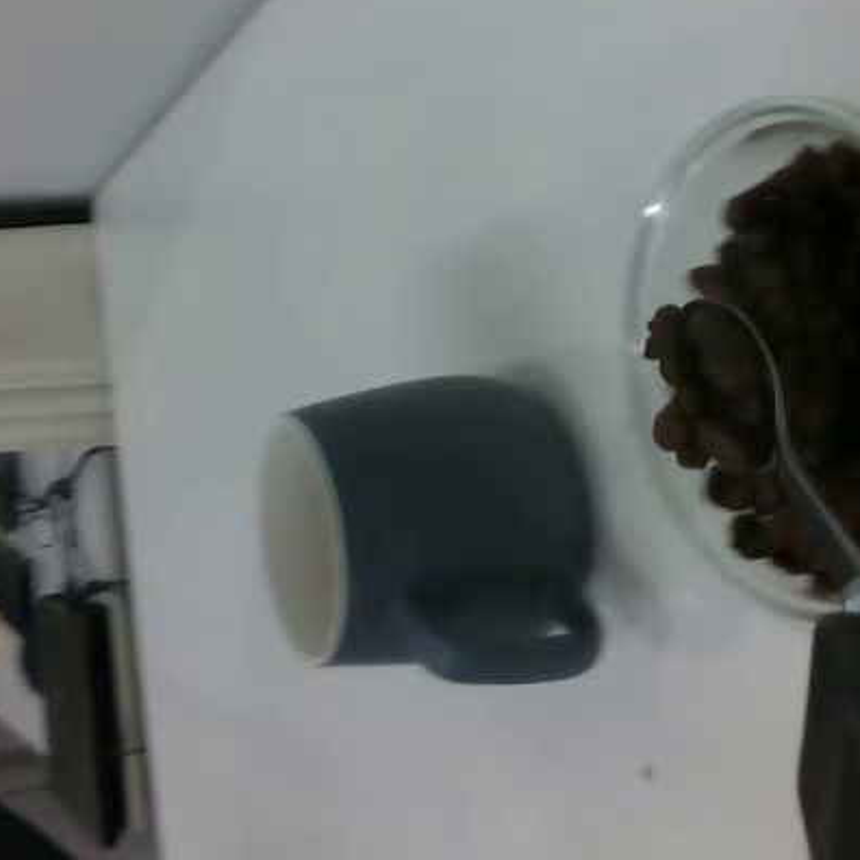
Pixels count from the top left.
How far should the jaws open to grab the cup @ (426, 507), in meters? Somewhere near 0.109 meters.
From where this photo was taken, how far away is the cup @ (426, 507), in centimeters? Roughly 38.2 centimeters from the viewpoint.
